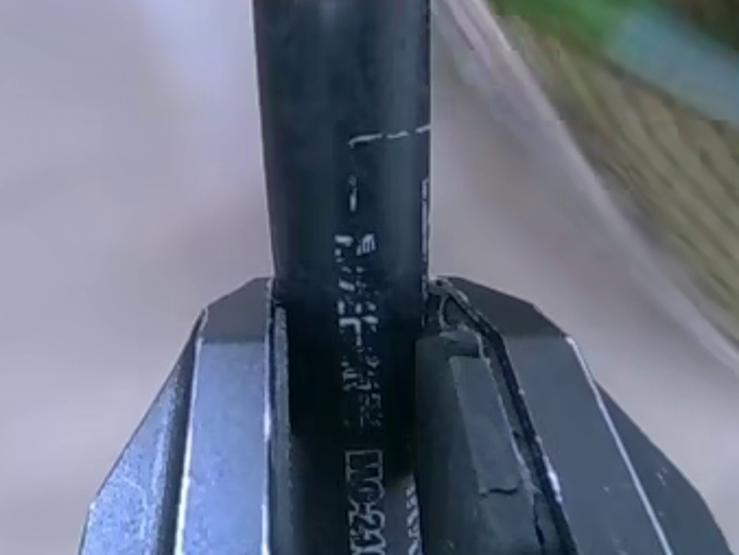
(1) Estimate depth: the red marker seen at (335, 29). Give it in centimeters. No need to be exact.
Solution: About 8 centimeters from the camera.
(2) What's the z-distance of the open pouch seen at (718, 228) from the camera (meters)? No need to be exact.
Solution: Close to 0.18 meters.
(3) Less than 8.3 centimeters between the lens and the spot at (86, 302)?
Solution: no
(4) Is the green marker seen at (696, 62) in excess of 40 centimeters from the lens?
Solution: no
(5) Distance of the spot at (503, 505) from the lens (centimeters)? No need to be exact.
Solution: 6 centimeters.
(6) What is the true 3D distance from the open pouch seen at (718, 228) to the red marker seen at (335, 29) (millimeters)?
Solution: Roughly 125 millimeters in a straight line.
